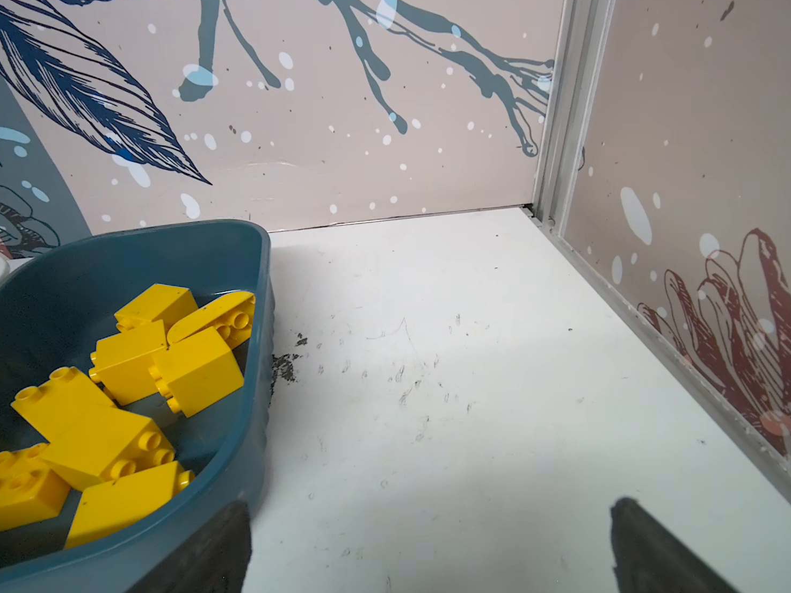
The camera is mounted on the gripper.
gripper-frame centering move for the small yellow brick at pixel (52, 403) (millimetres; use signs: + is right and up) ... (-218, -52)
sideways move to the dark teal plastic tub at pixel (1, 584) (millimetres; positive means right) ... -133
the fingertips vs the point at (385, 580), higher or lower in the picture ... higher
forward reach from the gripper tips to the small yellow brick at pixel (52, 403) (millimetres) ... 105
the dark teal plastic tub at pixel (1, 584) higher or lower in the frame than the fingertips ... lower
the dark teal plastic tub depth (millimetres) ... 113
